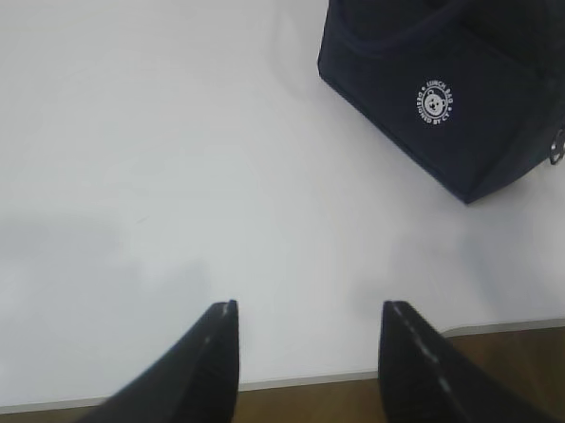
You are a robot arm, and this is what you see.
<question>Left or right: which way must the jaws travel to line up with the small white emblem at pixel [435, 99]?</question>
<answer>right</answer>
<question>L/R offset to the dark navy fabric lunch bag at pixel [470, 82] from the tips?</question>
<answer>right 10.5 centimeters</answer>
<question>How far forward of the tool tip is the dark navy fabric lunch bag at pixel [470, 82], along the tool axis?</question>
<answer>roughly 21.7 centimeters</answer>
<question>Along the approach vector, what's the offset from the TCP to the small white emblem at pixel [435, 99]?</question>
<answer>roughly 24.3 centimeters</answer>
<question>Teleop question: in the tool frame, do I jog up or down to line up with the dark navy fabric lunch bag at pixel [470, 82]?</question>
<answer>up</answer>
